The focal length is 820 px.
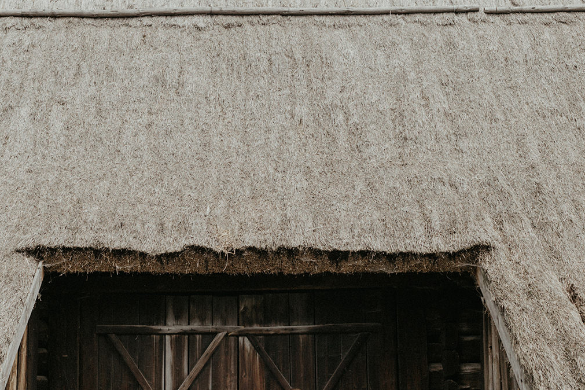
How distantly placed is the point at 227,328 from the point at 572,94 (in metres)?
4.17

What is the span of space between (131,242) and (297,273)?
1359 mm

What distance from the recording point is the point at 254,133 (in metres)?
7.94

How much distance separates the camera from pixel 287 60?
29.7 feet

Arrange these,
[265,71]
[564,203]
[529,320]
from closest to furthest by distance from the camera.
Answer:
[529,320] → [564,203] → [265,71]

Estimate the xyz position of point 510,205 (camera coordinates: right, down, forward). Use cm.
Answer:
(180, 9, 699)

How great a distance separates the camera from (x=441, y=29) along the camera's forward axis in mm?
9479

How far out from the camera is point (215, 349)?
7.51 meters

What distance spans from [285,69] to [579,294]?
408cm

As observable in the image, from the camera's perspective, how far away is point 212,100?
837cm

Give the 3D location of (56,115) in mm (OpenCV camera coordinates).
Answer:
(-2335, -788, 8079)

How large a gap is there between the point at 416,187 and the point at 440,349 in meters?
1.58

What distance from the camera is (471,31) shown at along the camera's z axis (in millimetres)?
9421

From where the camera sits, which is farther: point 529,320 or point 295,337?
point 295,337

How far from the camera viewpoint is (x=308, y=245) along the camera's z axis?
6.44 meters

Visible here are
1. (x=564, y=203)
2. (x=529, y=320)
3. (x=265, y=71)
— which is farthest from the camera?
(x=265, y=71)

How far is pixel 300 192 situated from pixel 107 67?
118 inches

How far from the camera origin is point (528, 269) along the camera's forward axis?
248 inches

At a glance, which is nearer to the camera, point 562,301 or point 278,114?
point 562,301

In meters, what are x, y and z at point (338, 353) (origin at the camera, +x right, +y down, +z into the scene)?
(0.42, 1.47, 7.59)

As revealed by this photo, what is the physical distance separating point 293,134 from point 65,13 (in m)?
3.34

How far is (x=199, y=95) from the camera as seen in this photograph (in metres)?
8.43
